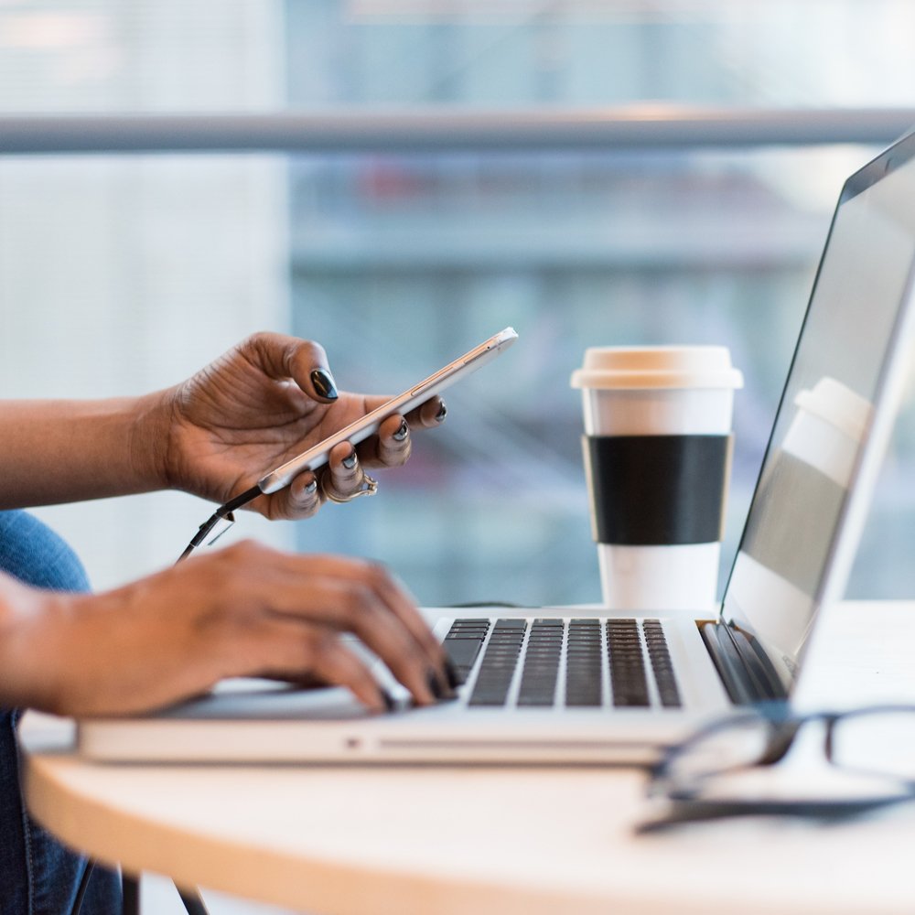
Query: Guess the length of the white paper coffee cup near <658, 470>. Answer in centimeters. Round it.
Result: 14 cm
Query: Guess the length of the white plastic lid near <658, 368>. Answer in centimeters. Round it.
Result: 9 cm
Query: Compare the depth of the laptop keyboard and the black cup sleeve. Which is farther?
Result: the black cup sleeve
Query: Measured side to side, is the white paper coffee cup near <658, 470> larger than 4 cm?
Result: yes
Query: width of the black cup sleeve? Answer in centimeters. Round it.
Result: 8 cm
